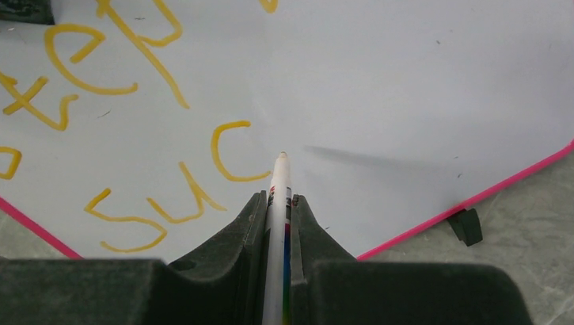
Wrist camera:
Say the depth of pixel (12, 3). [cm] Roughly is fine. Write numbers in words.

Fifteen centimetres.

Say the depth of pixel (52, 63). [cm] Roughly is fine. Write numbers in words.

Seventeen centimetres.

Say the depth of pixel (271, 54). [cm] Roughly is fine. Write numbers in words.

Eighteen centimetres.

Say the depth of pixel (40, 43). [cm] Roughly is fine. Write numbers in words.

Sixteen centimetres.

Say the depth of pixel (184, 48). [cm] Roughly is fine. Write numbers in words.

Seventeen centimetres.

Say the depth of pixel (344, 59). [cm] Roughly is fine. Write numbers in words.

Nineteen centimetres.

